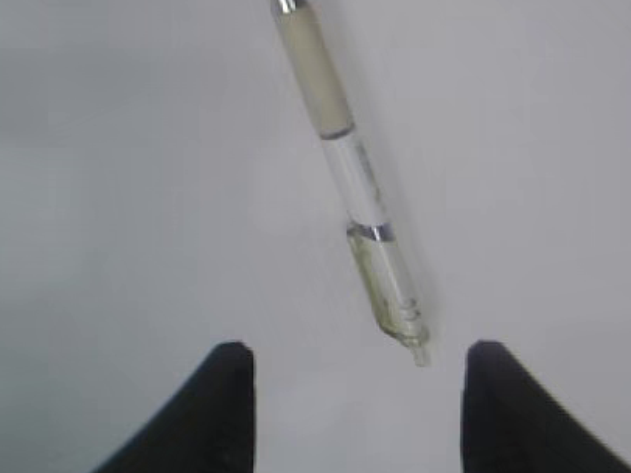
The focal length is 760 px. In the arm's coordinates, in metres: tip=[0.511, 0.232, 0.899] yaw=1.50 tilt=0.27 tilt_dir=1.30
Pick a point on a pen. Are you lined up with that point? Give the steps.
Pen: pixel (342, 153)
Spot straight below the gripper: (247, 135)
Error right in the picture ≈ 0.027 m
Error up in the picture ≈ -0.005 m
Picture right, in the arm's axes = (cos(yaw), sin(yaw)) = (cos(1.50), sin(1.50)) = (0.071, 0.997)
Picture up, in the arm's axes = (-sin(yaw), cos(yaw)) = (-0.997, 0.071)
Move = error right · picture right + error up · picture up = 0.027 · (0.071, 0.997) + (-0.005) · (-0.997, 0.071) = (0.007, 0.027) m
New position = tip + move = (0.511, 0.232) + (0.007, 0.027) = (0.518, 0.259) m
Length of the move = √(0.007² + 0.027²) = 0.028 m
Lined up (within 0.02 m)? 0.028 ≥ 0.02, so no
